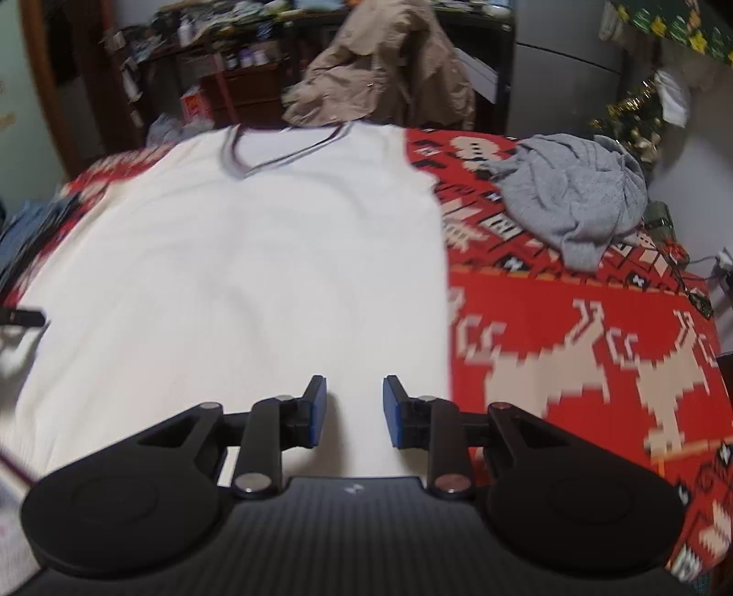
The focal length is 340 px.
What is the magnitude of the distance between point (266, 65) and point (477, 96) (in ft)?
3.415

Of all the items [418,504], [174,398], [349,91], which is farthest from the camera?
[349,91]

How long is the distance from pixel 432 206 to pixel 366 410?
7.82 inches

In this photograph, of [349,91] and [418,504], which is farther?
[349,91]

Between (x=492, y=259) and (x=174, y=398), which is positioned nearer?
(x=174, y=398)

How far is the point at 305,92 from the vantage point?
86.3cm

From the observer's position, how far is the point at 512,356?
18.9 centimetres

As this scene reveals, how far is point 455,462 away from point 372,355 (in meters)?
0.131

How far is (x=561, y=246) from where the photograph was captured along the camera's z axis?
237 millimetres

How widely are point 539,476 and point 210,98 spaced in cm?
211.6

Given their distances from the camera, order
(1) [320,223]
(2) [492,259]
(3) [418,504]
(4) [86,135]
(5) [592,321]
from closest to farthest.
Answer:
1. (3) [418,504]
2. (5) [592,321]
3. (2) [492,259]
4. (1) [320,223]
5. (4) [86,135]

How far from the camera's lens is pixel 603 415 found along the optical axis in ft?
0.500

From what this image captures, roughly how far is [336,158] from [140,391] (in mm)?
323

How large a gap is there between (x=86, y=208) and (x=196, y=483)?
1.800 feet

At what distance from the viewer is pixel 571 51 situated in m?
0.864

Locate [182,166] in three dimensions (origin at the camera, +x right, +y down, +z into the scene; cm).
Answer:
(-24.9, -19.6, 42.2)

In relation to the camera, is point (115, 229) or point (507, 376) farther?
point (115, 229)

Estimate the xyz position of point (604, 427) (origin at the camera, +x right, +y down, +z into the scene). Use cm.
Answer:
(14.6, 7.3, 14.8)

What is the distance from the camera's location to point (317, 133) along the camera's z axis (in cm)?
45.9

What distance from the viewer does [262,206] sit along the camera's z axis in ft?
1.036

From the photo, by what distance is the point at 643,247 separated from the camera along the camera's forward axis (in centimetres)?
24.9

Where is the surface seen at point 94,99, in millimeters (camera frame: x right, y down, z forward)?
(-2158, -1681, 1818)

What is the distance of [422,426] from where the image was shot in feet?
0.305
